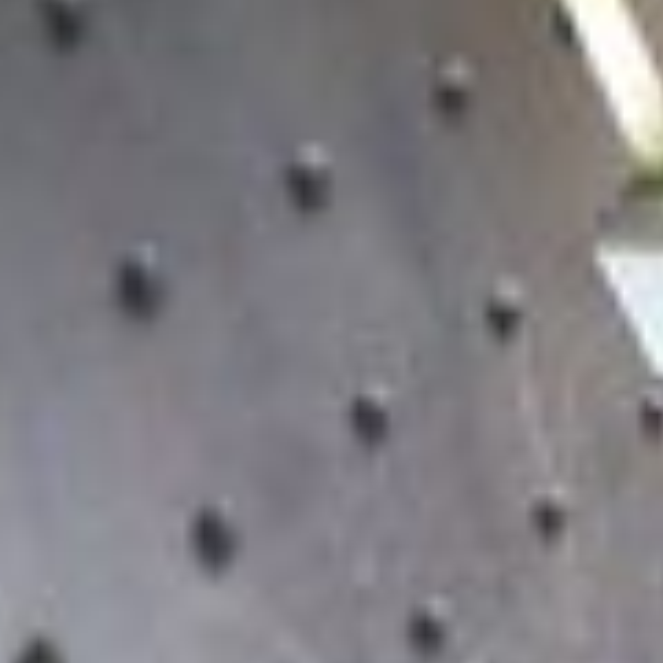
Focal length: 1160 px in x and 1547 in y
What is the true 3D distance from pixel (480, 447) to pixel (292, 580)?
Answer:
3.1 cm.
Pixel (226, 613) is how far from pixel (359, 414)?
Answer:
2.7 cm.
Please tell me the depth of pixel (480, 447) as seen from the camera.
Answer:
15.6 cm.
